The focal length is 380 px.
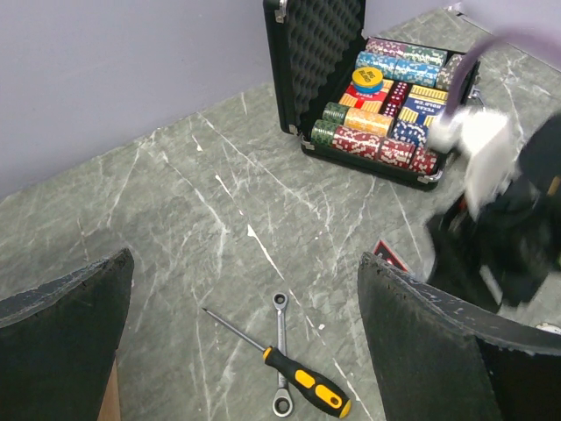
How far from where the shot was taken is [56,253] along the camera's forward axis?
538 millimetres

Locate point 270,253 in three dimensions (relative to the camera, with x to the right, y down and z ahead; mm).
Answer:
(-14, 58, 513)

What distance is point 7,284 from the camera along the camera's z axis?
20.24 inches

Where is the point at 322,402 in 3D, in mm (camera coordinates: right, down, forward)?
(42, 193, 380)

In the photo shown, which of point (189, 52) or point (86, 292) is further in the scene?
point (189, 52)

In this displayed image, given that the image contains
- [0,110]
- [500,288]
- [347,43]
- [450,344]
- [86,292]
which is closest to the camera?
[450,344]

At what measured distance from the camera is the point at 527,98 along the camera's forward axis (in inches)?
25.28

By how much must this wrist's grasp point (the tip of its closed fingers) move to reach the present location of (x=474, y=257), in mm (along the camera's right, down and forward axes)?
(166, 18, 154)

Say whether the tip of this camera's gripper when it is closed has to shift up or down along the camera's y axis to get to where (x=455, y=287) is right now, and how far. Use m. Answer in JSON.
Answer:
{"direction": "down", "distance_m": 0.046}

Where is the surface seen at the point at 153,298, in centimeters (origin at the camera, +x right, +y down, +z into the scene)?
(-16.6, 11.6, 48.7)

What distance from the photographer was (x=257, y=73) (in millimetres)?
706

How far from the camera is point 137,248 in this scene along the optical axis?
53.4cm

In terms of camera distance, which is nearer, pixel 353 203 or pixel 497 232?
pixel 497 232

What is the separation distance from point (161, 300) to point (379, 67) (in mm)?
516

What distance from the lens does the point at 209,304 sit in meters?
0.476

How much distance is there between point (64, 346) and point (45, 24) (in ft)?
1.778

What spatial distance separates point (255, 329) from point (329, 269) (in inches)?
4.73

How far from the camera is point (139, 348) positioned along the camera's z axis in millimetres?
450

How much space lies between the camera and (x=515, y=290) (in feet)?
0.973

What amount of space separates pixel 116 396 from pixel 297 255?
274 millimetres

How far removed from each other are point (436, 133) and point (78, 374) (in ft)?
0.942

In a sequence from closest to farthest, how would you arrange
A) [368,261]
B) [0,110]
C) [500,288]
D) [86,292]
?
1. [86,292]
2. [368,261]
3. [500,288]
4. [0,110]

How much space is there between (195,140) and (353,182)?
280 mm

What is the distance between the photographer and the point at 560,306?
44.4 centimetres

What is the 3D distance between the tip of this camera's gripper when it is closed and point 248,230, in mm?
389

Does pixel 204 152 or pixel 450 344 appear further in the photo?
pixel 204 152

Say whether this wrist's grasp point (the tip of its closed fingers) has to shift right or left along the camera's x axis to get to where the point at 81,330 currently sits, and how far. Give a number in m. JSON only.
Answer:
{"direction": "left", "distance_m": 0.041}
